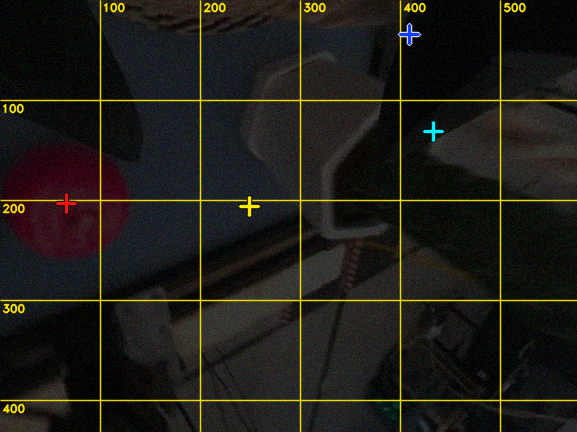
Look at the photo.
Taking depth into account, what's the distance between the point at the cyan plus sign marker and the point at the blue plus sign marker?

20 mm

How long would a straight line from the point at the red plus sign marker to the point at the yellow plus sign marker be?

218 mm

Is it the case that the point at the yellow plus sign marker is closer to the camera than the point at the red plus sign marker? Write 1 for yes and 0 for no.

0

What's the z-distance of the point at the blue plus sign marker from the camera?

77 mm

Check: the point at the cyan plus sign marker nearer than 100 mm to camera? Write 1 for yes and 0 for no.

1

